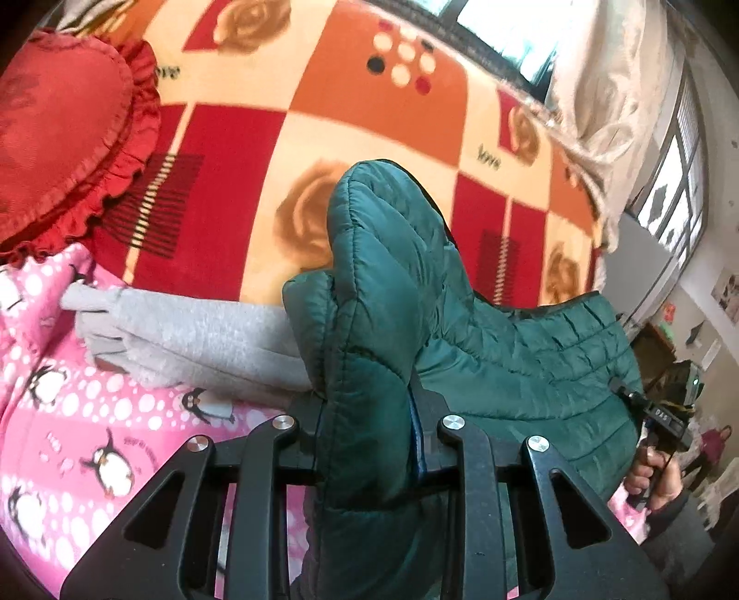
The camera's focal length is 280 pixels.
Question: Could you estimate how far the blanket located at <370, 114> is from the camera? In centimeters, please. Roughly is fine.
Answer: 32 centimeters

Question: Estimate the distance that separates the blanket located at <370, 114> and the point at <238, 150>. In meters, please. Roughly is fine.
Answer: 0.18 meters

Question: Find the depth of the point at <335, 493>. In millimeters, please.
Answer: 79 millimeters

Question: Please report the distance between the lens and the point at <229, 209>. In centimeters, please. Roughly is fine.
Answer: 28 centimeters

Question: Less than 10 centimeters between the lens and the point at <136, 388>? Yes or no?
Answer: no

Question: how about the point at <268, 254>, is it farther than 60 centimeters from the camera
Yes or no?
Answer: no

